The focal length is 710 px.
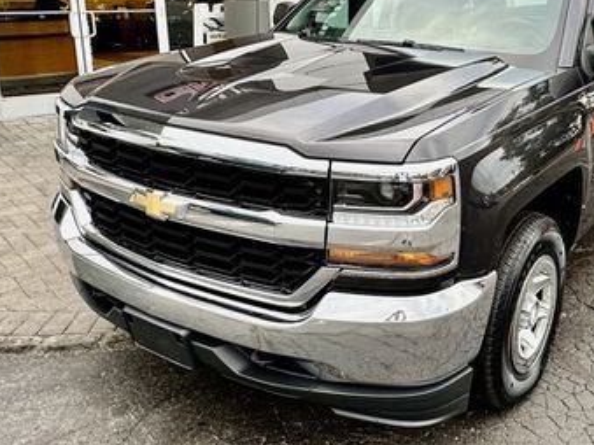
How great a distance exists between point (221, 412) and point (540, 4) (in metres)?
2.49

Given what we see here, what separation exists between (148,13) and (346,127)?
8.40 metres

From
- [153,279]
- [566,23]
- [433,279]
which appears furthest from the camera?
[566,23]

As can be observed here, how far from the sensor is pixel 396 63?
10.3ft

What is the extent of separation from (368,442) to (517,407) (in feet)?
2.25

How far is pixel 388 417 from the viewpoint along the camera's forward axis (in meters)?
2.43

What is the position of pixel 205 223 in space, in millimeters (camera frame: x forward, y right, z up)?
(2531, -310, 0)

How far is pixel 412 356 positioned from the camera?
2323mm

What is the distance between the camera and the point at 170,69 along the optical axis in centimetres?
325

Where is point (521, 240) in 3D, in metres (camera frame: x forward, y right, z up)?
(2.77, 0.90, -0.08)

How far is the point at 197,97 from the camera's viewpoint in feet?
9.05

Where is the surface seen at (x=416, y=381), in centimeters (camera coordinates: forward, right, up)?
(237, 40, -53)

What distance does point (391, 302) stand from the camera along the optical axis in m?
2.29

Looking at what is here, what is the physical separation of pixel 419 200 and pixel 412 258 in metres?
0.19

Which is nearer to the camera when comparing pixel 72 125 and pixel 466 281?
pixel 466 281

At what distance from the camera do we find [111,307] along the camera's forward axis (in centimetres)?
299

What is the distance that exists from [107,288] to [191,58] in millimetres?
1201

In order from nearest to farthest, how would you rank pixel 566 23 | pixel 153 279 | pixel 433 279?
pixel 433 279 < pixel 153 279 < pixel 566 23

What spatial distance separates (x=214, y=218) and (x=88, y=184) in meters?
0.78

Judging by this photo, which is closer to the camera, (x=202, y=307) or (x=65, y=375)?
(x=202, y=307)

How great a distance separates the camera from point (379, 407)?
2.40 m

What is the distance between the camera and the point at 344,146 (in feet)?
7.35

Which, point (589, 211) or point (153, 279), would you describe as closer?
point (153, 279)
